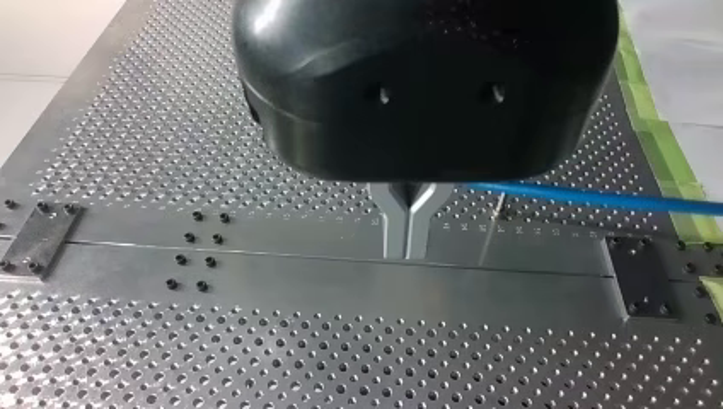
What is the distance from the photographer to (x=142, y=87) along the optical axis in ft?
2.395

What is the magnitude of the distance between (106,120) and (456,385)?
55.2cm

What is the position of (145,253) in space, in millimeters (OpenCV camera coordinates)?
(-232, 34, 544)

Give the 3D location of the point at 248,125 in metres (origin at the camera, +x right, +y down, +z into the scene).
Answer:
(-0.157, -0.126, 0.682)

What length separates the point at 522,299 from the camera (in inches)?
20.34

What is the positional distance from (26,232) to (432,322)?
0.437 m

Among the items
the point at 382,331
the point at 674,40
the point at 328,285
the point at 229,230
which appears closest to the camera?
the point at 382,331

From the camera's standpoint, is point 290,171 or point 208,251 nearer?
point 208,251

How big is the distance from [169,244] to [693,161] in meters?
0.635

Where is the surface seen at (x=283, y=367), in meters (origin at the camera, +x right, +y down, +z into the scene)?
(-0.075, 0.131, 0.464)

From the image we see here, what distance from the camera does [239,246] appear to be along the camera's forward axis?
552 mm

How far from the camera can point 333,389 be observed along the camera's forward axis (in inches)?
17.78

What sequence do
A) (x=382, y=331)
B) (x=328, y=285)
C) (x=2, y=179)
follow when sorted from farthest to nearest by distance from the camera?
(x=2, y=179), (x=328, y=285), (x=382, y=331)

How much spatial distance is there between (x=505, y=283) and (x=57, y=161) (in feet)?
1.785

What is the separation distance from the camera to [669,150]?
2.179ft

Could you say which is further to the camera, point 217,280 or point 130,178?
point 130,178

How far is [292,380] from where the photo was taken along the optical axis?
456 millimetres

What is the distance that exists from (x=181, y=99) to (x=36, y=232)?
0.260m

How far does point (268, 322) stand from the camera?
19.40 inches

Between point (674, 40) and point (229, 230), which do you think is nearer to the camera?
point (229, 230)

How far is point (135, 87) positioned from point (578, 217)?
0.610 meters

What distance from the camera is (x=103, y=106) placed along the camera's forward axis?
2.301 ft

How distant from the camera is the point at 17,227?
561mm
